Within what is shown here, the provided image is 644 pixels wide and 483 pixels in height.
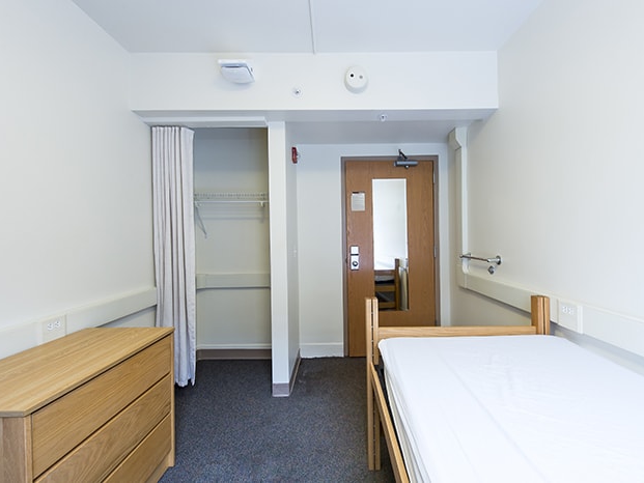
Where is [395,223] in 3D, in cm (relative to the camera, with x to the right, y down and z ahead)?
(79, -19, 327)

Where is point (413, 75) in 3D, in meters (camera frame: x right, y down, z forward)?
(0.64, -1.16, 2.15)

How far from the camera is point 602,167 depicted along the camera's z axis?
1.30 metres

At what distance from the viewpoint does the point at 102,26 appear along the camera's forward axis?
1941 millimetres

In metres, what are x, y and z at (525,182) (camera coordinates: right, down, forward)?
(1.24, -0.36, 1.84)

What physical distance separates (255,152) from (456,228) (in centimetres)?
216

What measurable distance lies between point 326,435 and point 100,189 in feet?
6.69

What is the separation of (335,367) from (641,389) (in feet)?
7.59

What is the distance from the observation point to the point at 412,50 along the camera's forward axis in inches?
83.3

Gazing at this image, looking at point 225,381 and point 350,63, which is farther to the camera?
point 225,381

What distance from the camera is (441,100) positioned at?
7.00 feet

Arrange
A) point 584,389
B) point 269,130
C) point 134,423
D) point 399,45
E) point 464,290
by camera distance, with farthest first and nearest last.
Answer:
point 464,290 > point 269,130 > point 399,45 > point 134,423 > point 584,389

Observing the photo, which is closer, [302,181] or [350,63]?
[350,63]

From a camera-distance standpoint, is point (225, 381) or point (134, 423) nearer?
point (134, 423)

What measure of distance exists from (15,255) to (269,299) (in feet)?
6.92

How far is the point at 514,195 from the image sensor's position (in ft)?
6.39

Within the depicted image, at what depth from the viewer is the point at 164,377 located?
1.67 metres

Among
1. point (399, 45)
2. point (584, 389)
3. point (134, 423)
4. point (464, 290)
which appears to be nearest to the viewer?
point (584, 389)

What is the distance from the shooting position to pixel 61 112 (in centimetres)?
165

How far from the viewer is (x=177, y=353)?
244cm

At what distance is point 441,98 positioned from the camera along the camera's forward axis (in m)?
2.13

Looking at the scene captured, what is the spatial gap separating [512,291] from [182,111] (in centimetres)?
252

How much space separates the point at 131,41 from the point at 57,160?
101 cm
